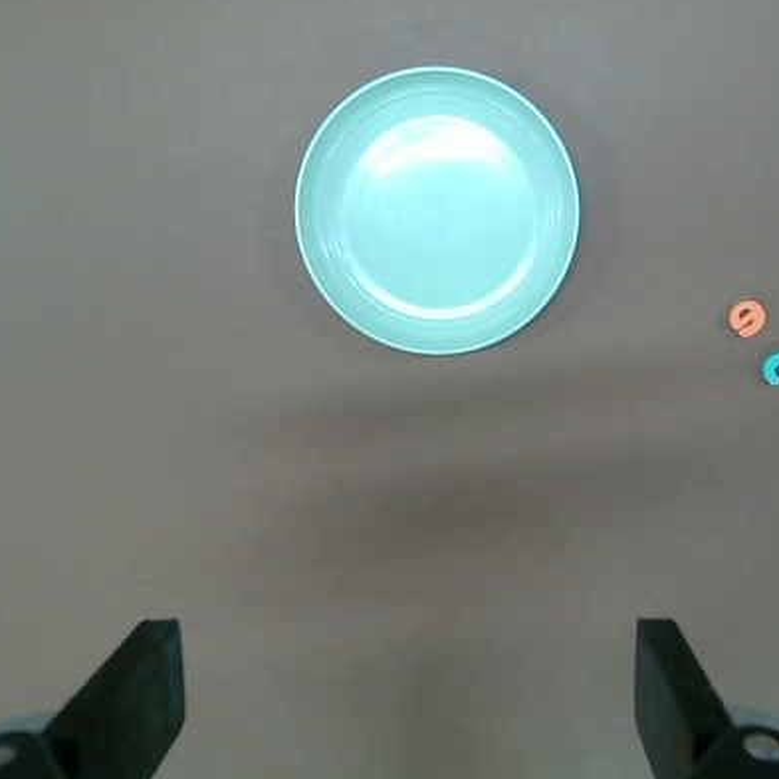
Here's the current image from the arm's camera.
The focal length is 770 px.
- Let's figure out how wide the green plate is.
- 198 mm.
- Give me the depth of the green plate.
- 550 mm.
